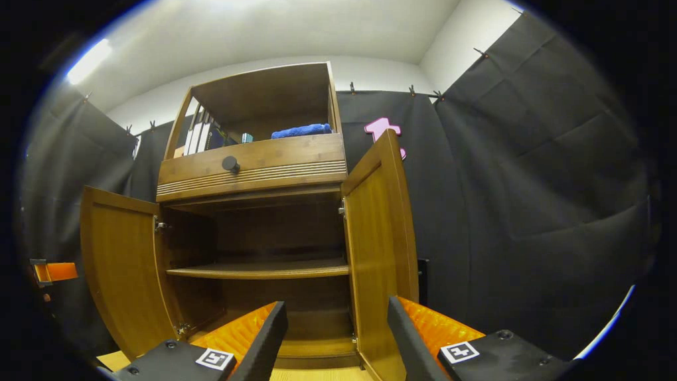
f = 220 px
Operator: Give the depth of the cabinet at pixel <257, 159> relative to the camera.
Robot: 52.0 cm.
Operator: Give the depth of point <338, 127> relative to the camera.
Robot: 59.1 cm.
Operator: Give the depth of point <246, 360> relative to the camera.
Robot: 5.6 cm.
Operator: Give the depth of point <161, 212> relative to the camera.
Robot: 47.5 cm.
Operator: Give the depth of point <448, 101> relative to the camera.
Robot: 117.1 cm.
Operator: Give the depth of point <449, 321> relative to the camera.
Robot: 8.6 cm.
